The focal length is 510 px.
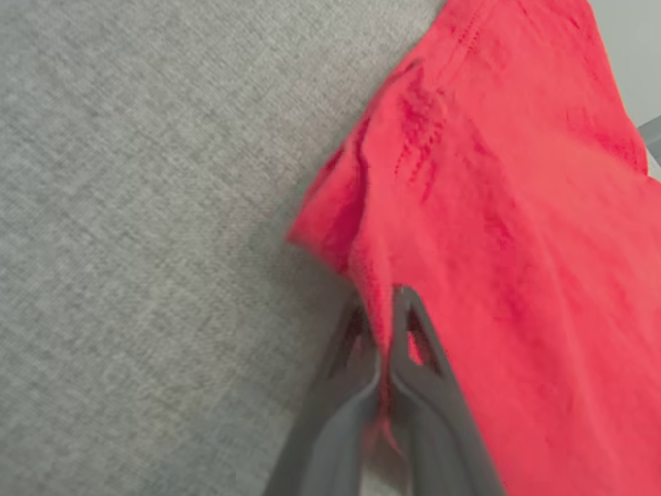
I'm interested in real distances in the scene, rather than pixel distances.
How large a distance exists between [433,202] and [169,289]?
79 mm

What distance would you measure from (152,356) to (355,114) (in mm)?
90

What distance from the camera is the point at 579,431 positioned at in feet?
0.444

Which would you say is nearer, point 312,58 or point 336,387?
point 336,387

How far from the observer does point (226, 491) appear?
0.096 meters

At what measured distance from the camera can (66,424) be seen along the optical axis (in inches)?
3.41

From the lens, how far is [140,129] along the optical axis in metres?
0.112

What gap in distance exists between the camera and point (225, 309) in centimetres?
10.8

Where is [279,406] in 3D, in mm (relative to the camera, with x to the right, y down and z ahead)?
(-11, 34, 107)

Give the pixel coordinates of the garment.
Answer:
(585, 332)

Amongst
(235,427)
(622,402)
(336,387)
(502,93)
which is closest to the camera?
(336,387)

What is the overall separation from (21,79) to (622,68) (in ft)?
2.226

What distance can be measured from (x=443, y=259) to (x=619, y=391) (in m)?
0.080

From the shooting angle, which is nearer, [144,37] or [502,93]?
[144,37]

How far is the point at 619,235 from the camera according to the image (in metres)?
0.211

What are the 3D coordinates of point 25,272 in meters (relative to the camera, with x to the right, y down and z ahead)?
(-0.053, 0.004, 0.091)

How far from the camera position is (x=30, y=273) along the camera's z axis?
92 millimetres

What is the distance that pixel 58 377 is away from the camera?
88 millimetres
